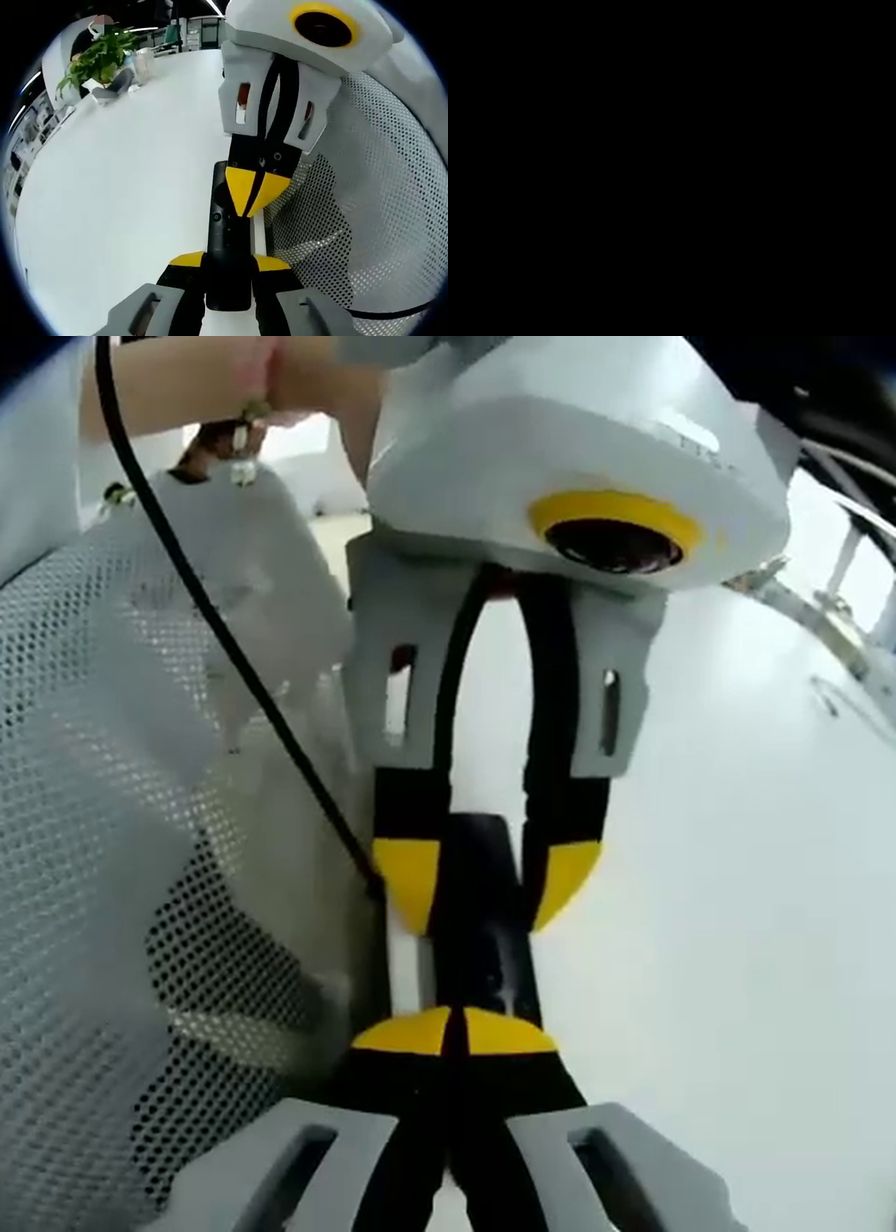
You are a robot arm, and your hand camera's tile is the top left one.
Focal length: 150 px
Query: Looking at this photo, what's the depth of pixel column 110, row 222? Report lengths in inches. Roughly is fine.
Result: 5 in
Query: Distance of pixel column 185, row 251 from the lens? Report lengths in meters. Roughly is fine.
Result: 0.13 m
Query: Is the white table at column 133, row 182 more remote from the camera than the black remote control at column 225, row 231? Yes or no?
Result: yes
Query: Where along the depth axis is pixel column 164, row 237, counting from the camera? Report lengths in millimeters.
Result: 131 mm
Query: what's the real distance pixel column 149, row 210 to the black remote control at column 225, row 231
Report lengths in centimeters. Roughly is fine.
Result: 9 cm
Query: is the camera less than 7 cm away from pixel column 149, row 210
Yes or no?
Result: no
